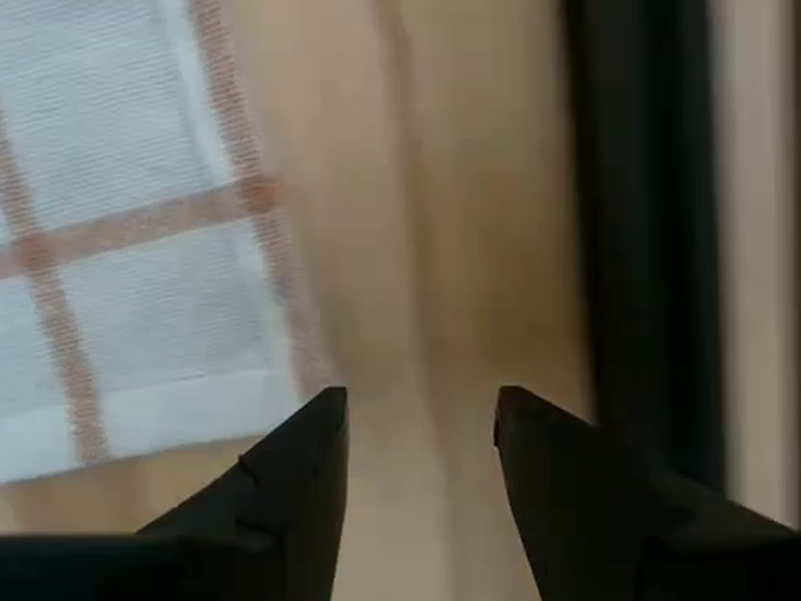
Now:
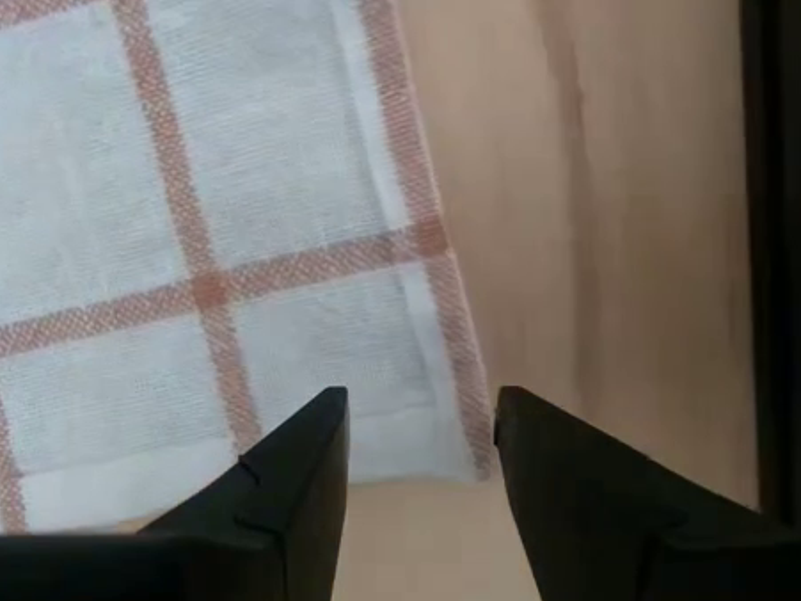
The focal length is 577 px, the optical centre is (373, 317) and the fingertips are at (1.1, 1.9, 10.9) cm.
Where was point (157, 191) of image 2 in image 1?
out of view
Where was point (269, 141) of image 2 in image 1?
[85, 94]
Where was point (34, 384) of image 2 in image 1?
out of view
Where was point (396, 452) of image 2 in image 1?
[233, 412]
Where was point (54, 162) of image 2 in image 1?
out of view
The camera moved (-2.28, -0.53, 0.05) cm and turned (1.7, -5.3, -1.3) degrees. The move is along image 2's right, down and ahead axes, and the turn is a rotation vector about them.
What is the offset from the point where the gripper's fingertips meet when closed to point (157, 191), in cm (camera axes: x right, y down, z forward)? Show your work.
Match in image 1: out of view, so can't triangulate
Depth ≈ 11.8 cm
Right of the camera = (x - centre x) * depth / focal length = (157 - 373) * 11.8 / 577 = -4.4 cm
Down from the camera = (y - centre y) * depth / focal length = (191 - 317) * 11.8 / 577 = -2.6 cm
From the fingertips = (right, down, depth) - fingertips = (-4.4, -2.6, 11.8) - (1.1, 1.9, 10.9) = (-5.5, -4.5, 0.9) cm
Between the fingers? no
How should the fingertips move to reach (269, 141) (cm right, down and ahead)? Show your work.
Match in image 1: (85, 94)
Lens distortion: small
Without the rotation = (85, 94) rotated by (-1.7, 5.3, 1.3) degrees = (156, 116)
Shift in x = 156 - 269 = -113 px
Pixels from centre = 156 - 373 = -217 px
Depth = (focal length * move right - pixels from centre * move ahead) / shift = (577 * (-2.28) - (-217) * 0.05) / (-113) = (-1315.56 - (-10.85)) / (-113) = -1304.71 / (-113) = 11.5 cm
Right of the camera = (x - centre x) * depth / focal length = (269 - 373) * 11.5 / 577 = -2.1 cm
Down from the camera = (y - centre y) * depth / focal length = (141 - 317) * 11.5 / 577 = -3.5 cm
From the fingertips = (right, down, depth) - fingertips = (-2.1, -3.5, 11.5) - (1.1, 1.9, 10.9) = (-3.2, -5.4, 0.6) cm
Between the fingers? no
